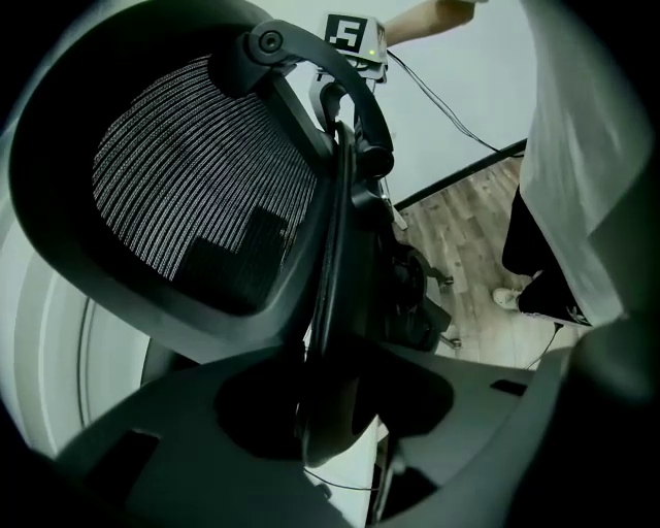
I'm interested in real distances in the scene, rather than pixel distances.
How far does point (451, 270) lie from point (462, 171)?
748mm

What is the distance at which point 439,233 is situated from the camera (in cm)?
96.1

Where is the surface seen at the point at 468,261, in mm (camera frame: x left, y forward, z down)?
(-847, 773, -16)

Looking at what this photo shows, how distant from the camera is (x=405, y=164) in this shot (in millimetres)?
884

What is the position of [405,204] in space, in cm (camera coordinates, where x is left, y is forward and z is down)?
(-62.9, 118.7, -49.9)

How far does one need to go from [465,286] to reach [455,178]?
0.80 m

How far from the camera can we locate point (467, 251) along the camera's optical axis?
0.79 metres

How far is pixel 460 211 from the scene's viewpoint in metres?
0.88

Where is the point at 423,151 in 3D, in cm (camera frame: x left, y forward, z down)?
(-59.3, 78.1, -72.5)

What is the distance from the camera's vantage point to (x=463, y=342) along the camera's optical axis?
66.4 cm

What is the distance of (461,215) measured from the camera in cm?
86.5

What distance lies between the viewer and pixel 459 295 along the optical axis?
768 mm

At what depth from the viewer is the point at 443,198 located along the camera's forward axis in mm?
985

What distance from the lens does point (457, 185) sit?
91.6cm
